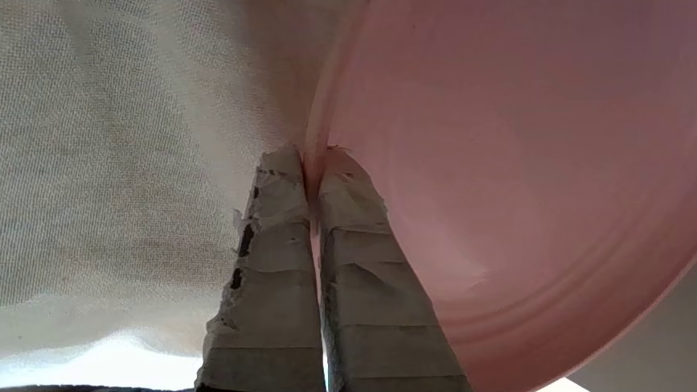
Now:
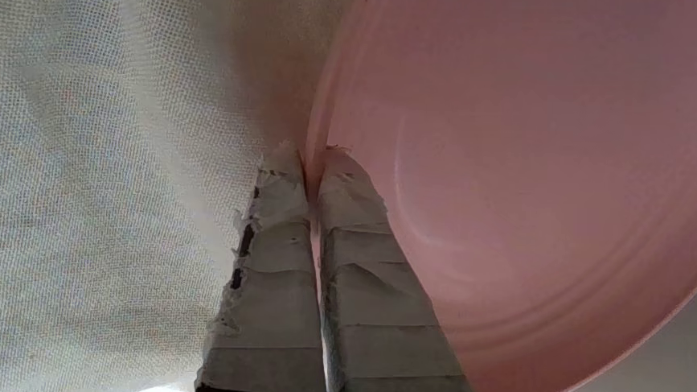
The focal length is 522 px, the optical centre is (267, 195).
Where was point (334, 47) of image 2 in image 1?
out of view
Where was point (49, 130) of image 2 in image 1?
[86, 64]
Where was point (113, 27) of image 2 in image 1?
out of view
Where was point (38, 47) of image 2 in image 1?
out of view
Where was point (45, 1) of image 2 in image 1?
out of view
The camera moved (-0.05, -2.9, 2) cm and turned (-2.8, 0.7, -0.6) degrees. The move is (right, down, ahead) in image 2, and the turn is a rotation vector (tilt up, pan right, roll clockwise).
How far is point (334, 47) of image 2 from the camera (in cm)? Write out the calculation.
Same point in image 1: out of view, so can't triangulate
Depth ≈ 13.0 cm
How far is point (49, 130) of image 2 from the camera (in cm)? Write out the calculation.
Same point in image 1: (86, 64)
Lens distortion: small
Corrected for the turn = (86, 64) rotated by (2.8, -0.7, 0.6) degrees = (78, 34)
Disparity in y = 34 − 130 = -96 px
Pixels from centre = 34 − 195 = -161 px
Depth = (focal length × move down − pixels from centre × move ahead) ÷ disparity = (522 × (-2.9) − (-161) × 2) ÷ (-96) = (-1513.8 − (-322)) ÷ (-96) = -1191.8 ÷ (-96) = 12.4 cm
